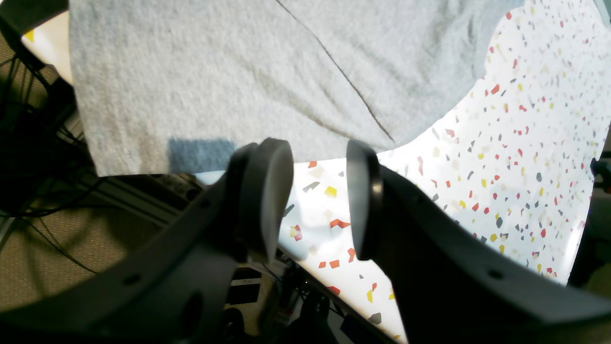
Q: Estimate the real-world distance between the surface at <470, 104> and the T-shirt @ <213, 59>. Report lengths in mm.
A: They're about 303 mm apart.
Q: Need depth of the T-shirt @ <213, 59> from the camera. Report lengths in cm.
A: I'd estimate 19.9 cm.
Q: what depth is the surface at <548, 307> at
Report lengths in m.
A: Estimated at 0.044 m.
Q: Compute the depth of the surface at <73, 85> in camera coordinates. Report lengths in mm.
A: Close to 160 mm.
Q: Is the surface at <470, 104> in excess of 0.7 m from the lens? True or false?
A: False.
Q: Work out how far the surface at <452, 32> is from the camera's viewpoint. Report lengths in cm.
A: Estimated at 31.5 cm.
